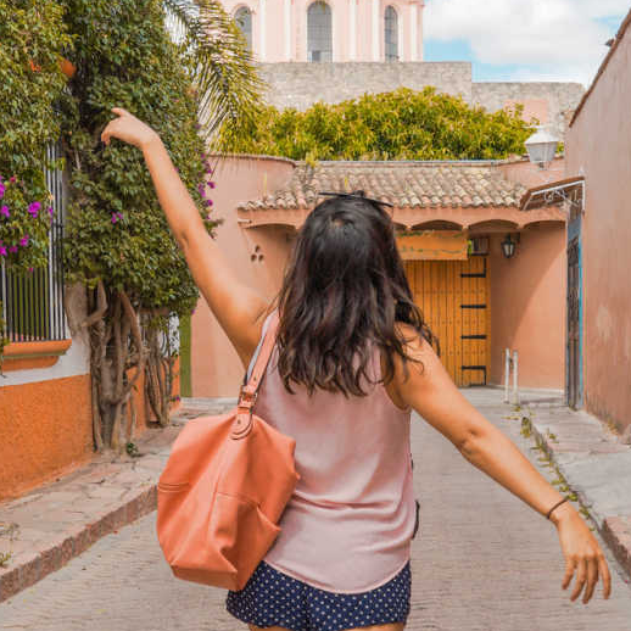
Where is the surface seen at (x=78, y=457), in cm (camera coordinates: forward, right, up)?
(1482, -235, -141)

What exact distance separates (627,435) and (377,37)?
60100 millimetres

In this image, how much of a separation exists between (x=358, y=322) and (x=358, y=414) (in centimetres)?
21

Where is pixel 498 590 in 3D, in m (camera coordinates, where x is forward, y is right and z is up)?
(8.59, 1.03, -1.55)

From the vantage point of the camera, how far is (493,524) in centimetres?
1143

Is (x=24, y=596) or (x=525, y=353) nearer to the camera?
(x=24, y=596)

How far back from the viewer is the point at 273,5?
239 feet

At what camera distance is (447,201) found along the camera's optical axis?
30982 mm

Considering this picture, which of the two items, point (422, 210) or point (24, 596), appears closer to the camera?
point (24, 596)

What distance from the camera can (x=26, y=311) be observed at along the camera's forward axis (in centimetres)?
1306

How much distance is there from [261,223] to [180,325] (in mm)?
3362

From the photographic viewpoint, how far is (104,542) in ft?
35.1

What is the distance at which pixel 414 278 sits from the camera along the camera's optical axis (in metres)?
33.2

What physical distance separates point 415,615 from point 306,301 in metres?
4.77

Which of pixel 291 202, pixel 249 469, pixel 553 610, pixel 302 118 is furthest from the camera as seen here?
pixel 302 118

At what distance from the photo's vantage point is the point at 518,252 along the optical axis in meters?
31.6

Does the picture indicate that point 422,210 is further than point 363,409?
Yes

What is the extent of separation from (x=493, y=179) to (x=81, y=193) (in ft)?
61.4

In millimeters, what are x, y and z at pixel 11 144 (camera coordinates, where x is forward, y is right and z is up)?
(9583, -1945, 1098)

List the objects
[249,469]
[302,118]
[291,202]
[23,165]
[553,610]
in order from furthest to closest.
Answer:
[302,118] → [291,202] → [23,165] → [553,610] → [249,469]

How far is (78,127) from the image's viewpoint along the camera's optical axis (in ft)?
49.0

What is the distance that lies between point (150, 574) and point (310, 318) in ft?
20.9

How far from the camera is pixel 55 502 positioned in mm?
11649
